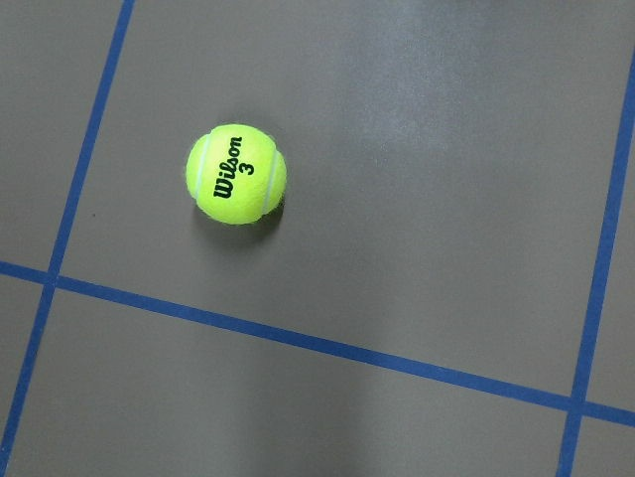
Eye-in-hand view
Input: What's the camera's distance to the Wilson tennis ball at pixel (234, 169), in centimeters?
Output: 29.3
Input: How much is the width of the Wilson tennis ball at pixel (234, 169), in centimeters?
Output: 6.7
